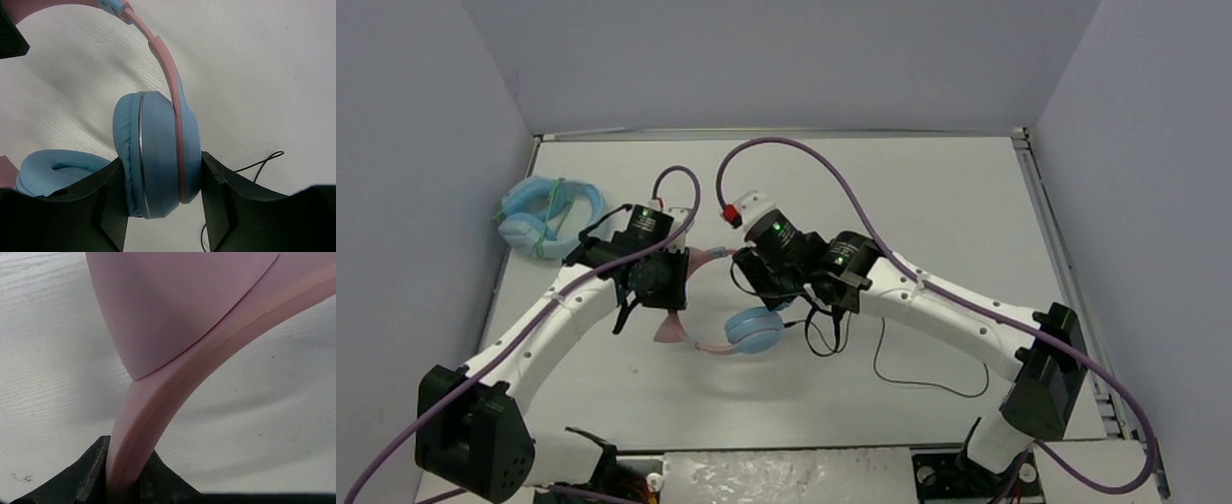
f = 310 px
Does the spot at pixel (250, 468) or the pink cat-eared headband at (204, 316) sit farther from the camera?
Options: the pink cat-eared headband at (204, 316) | the spot at pixel (250, 468)
-> the spot at pixel (250, 468)
In this picture, how far from the camera is the spot at pixel (201, 472)?
Options: 0.293 metres | 0.078 metres | 0.041 metres | 0.152 metres
-> 0.293 metres
Need the farther of the spot at pixel (152, 490) and the spot at pixel (61, 428) from the camera.
Options: the spot at pixel (152, 490) | the spot at pixel (61, 428)
-> the spot at pixel (61, 428)
What is the Euclidean distance between the pink cat-eared headband at (204, 316) and the spot at pixel (61, 428)?
Options: 0.195 metres | 0.369 metres | 0.103 metres
-> 0.195 metres
Calculate the distance from the spot at pixel (250, 468) to the spot at pixel (152, 490).
Options: 0.419 metres | 0.247 metres | 0.146 metres
-> 0.247 metres
